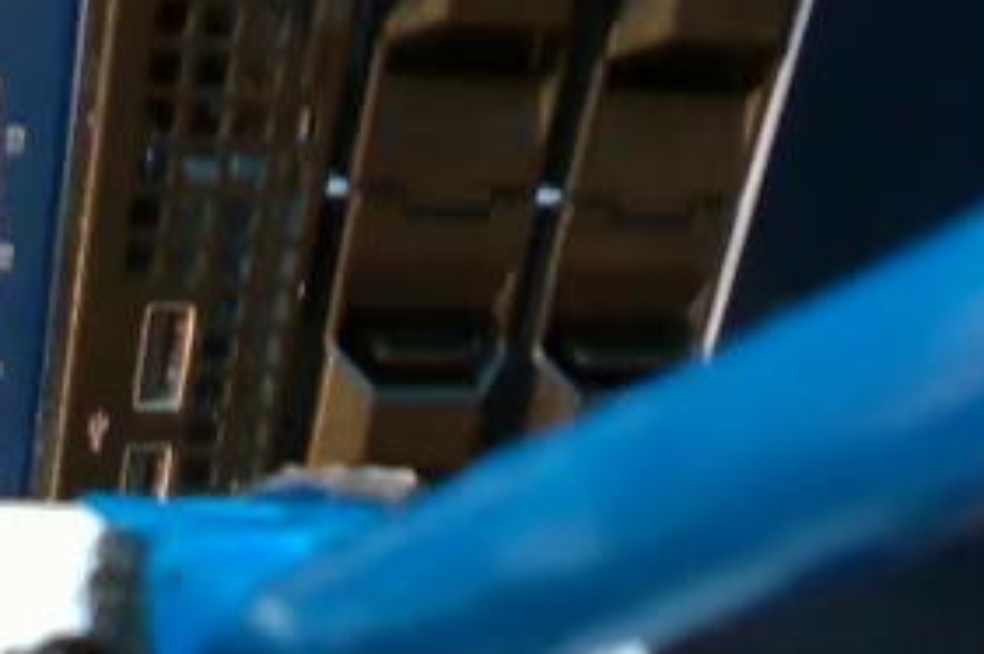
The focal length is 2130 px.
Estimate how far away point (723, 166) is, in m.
0.276
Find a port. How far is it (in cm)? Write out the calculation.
Pixel: (166, 333)
Edge pixels: (157, 409), (171, 302)
Size in the image = √((171 − 157)² + (409 − 302)²) = 108 px
Physical size ≈ 1.4 cm
Depth = focal length × physical size / size in the image = 2130 × 1.4 / 108 = 27.6 cm
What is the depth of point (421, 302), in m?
0.273
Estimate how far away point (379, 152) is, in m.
0.260
